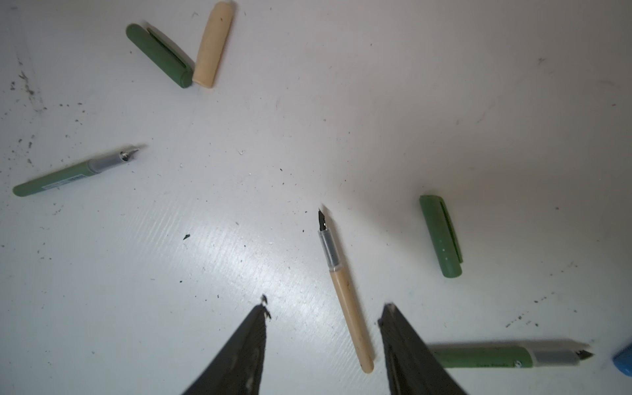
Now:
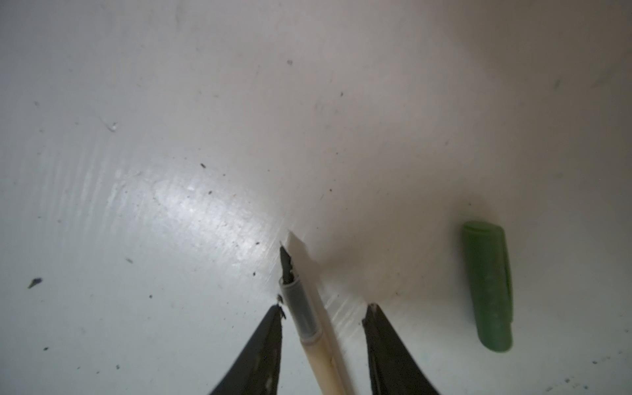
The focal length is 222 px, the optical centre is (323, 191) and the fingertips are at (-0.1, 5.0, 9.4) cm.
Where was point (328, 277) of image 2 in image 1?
[345, 233]
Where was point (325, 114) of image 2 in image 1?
[341, 143]
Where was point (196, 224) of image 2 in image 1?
[274, 201]
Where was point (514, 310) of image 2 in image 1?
[462, 255]
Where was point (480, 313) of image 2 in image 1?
[439, 254]
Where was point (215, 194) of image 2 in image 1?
[285, 184]
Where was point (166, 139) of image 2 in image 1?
[264, 157]
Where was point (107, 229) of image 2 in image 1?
[228, 205]
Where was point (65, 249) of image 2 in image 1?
[206, 216]
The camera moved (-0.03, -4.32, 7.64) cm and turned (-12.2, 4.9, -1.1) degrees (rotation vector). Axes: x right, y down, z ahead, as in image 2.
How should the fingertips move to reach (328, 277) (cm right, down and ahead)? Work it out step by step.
Same point in image 1: (345, 233)
Lens distortion: small
With the camera's turn undone = (345, 233) rotated by (12.2, -4.9, 1.1) degrees = (325, 185)
Parallax in y = 185 - 277 = -92 px
Pixels from centre = 185 - 191 = -6 px
Depth = (focal length * move down - pixels from centre * move ahead) / parallax = (222 * (-4.32) - (-6) * 7.64) / (-92) = (-959.04 - (-45.84)) / (-92) = -913.2 / (-92) = 9.9 cm
Right of the camera: about 0.2 cm
Down from the camera: about 3.6 cm
From the fingertips = (right, down, depth) - fingertips = (0.2, 3.6, 9.9) - (-0.1, 5.0, 9.4) = (0.3, -1.4, 0.5) cm
Is that point where the fingertips would close? maybe
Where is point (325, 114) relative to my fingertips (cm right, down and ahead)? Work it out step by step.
Same point in image 1: (341, 143)
Lens distortion: small
With the camera's turn undone = (341, 143) rotated by (12.2, -4.9, 1.1) degrees = (324, 91)
Parallax in y = 91 - 114 = -23 px
Pixels from centre = 91 - 191 = -100 px
Depth = (focal length * move down - pixels from centre * move ahead) / parallax = (222 * (-4.32) - (-100) * 7.64) / (-23) = (-959.04 - (-764)) / (-23) = -195.04 / (-23) = 8.5 cm
Right of the camera = (x - centre x) * depth / focal length = (325 - 323) * 8.5 / 222 = 0.1 cm
Down from the camera = (y - centre y) * depth / focal length = (114 - 191) * 8.5 / 222 = -2.9 cm
From the fingertips = (right, down, depth) - fingertips = (0.1, -2.9, 8.5) - (-0.1, 5.0, 9.4) = (0.2, -7.9, -0.9) cm
Is that point where the fingertips would close? no
